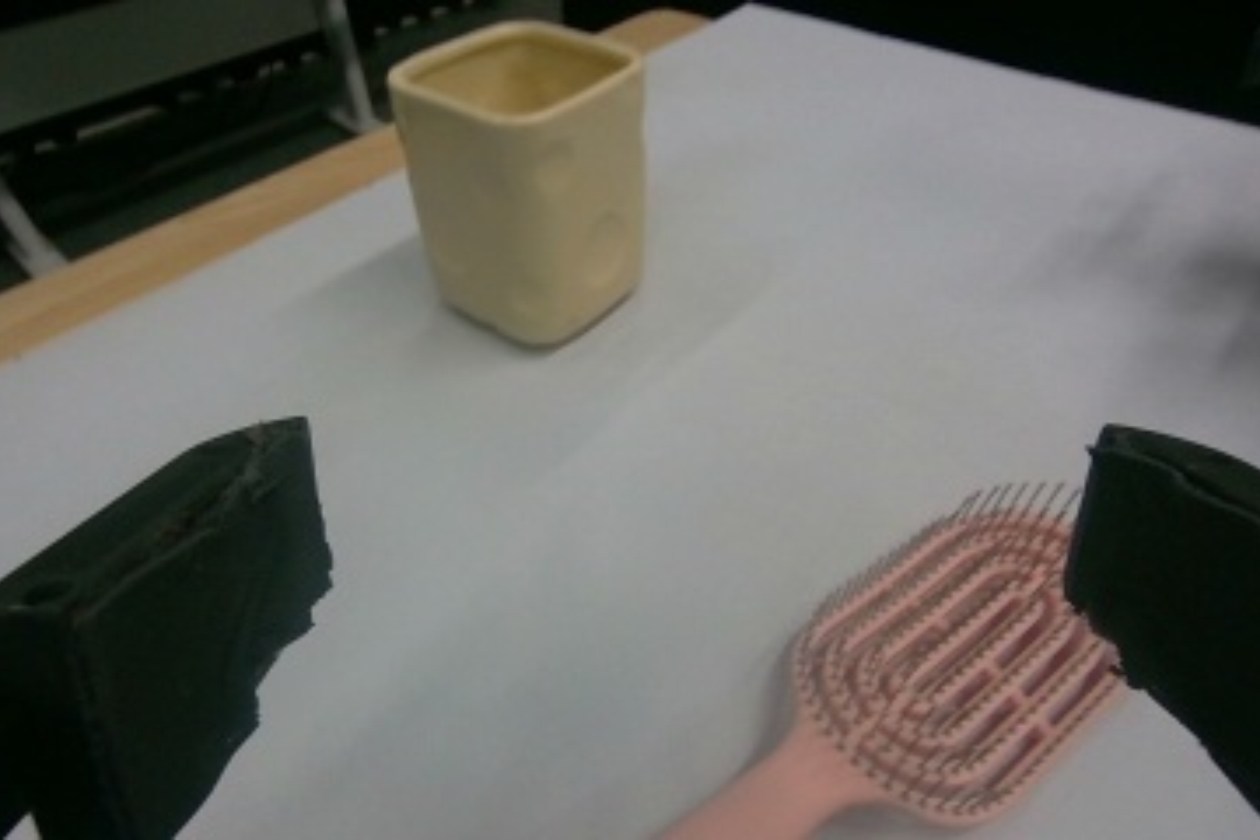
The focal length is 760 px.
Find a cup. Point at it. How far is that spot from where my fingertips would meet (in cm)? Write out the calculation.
Where the fingertips would meet: at (688, 471), depth ≈ 11.4 cm
Cup: at (533, 239), depth ≈ 30.1 cm
Ahead = object depth − fingertip depth = 30.1 − 11.4 = 18.7 cm
Right of the fingertips ≈ -4.5 cm
Down from the fingertips ≈ -7.9 cm
Straight-line distance = √(ahead² + right² + down²) = √(18.7² + (-4.5)² + (-7.9)²) = 20.8 cm
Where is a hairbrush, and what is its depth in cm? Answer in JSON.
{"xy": [953, 673], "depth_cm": 22.2}
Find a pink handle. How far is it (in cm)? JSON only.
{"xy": [799, 785], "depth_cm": 19.4}
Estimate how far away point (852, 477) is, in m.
0.294
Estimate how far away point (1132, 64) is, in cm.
58.6
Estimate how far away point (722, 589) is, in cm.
26.1
